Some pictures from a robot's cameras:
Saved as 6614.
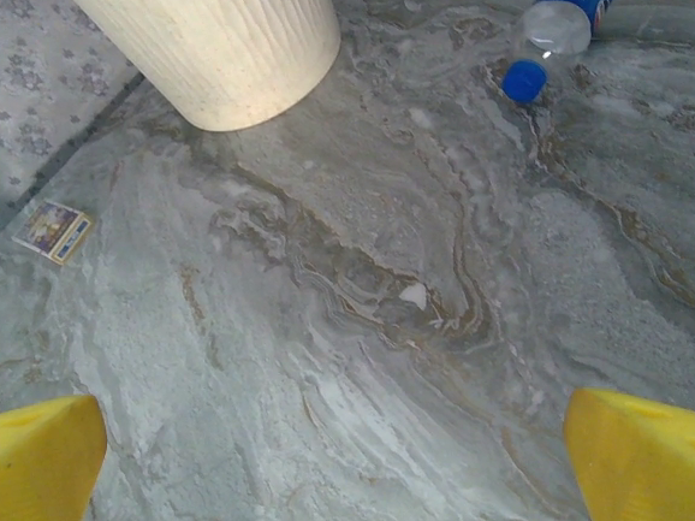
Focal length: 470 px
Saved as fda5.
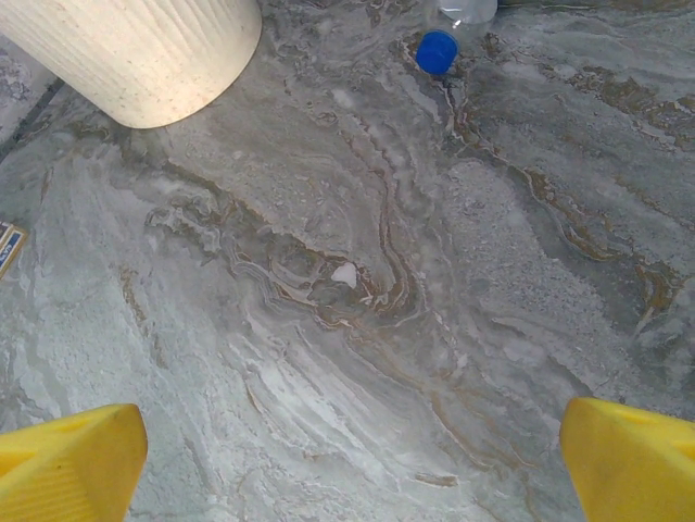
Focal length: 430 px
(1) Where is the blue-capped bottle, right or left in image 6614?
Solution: right
